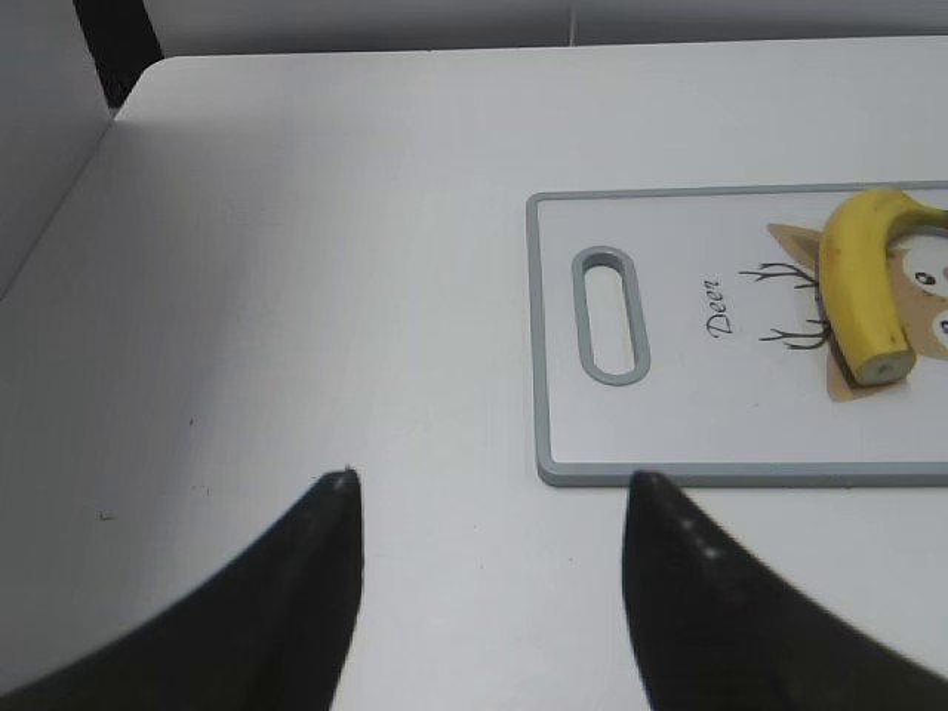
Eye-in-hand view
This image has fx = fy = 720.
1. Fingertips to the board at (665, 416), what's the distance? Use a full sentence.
The Euclidean distance from the gripper fingertips to the board at (665, 416) is 30 centimeters.
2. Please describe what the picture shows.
Two dark gripper fingers extend over a white surface on which a grey-edged white board, printed with an animal design and the word "Deer", lies with a yellow banana on top of it.
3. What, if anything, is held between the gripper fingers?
Nothing.
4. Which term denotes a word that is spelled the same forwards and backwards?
Palindrome.
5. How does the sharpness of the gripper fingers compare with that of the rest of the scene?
The fingers are blurrier.
